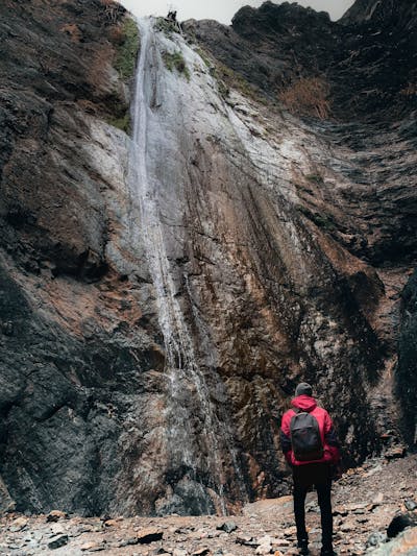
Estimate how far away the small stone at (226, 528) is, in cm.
582.0
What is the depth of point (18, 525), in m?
5.666
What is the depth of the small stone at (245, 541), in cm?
529.1
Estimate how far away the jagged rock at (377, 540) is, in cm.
464.8
